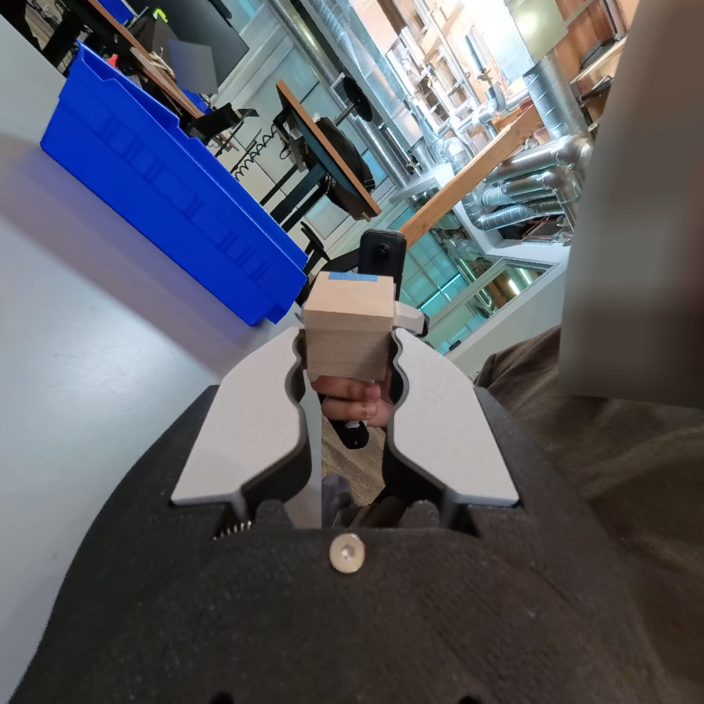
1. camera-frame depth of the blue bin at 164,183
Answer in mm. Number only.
308
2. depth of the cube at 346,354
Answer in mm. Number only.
138
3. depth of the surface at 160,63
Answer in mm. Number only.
2735
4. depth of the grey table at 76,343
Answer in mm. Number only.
177
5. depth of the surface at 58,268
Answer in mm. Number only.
205
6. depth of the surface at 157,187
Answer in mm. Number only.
310
